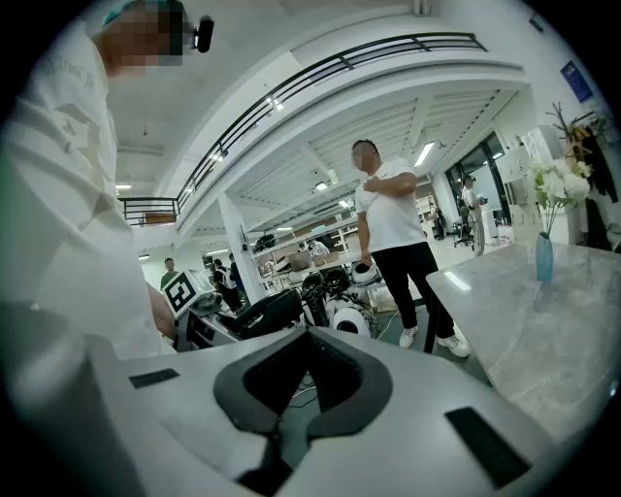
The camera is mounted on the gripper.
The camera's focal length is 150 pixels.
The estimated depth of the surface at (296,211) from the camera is 79.3 inches.
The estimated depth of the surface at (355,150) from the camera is 38.5 inches.
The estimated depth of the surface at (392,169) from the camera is 32.9 inches.
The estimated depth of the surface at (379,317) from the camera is 59.9 inches.
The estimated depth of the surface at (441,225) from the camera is 145.8 inches.
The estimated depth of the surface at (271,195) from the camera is 135.7 inches.
